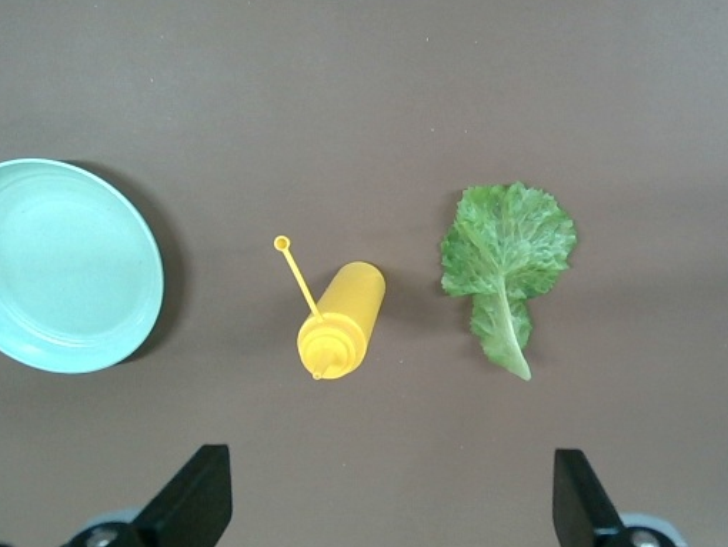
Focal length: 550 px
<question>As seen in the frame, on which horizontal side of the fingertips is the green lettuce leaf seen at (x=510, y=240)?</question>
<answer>Right</answer>
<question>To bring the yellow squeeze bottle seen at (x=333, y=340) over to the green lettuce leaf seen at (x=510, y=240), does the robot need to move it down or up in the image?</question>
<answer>Up</answer>
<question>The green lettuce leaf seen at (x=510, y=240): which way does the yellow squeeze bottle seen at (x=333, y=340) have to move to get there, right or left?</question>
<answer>Right</answer>
